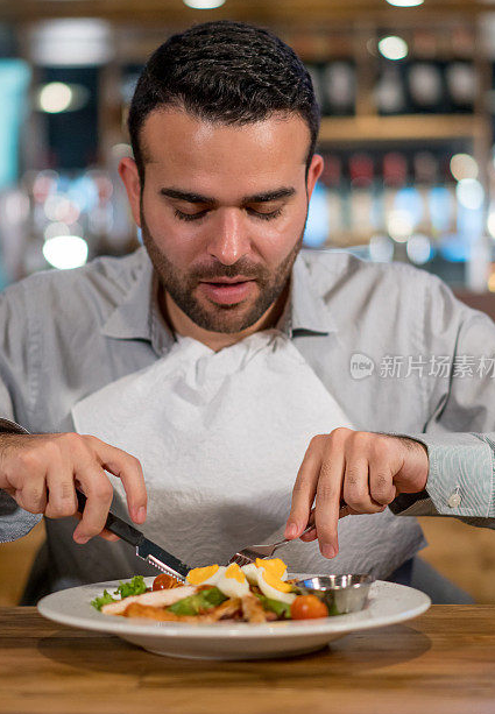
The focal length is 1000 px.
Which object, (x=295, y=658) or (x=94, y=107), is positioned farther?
(x=94, y=107)

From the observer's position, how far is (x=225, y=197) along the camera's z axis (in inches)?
48.2

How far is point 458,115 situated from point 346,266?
8.15 feet

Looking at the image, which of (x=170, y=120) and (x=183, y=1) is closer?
(x=170, y=120)

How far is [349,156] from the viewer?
400 centimetres

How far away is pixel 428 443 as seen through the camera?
1.09m

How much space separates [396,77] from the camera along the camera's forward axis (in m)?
3.90

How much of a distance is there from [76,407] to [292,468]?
326 mm

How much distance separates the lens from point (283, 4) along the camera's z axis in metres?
3.45

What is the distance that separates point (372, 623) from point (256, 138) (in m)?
0.65

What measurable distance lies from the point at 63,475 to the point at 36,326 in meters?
0.56

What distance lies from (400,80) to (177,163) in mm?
2867

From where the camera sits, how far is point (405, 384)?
57.3 inches

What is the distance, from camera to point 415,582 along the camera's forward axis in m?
1.47

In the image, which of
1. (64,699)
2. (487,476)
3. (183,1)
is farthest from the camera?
(183,1)

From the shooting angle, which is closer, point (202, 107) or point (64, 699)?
point (64, 699)

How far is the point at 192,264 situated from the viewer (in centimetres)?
129

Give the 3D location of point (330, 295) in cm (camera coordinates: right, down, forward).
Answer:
(12, -9, 151)

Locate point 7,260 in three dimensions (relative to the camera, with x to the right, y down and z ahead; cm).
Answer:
(-73, -29, 302)

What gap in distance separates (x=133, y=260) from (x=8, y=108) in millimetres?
2738

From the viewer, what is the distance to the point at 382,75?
3.87m

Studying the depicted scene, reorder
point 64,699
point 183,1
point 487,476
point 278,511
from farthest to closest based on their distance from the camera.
point 183,1
point 278,511
point 487,476
point 64,699

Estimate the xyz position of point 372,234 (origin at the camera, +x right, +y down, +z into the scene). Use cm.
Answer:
(48, -47, 387)
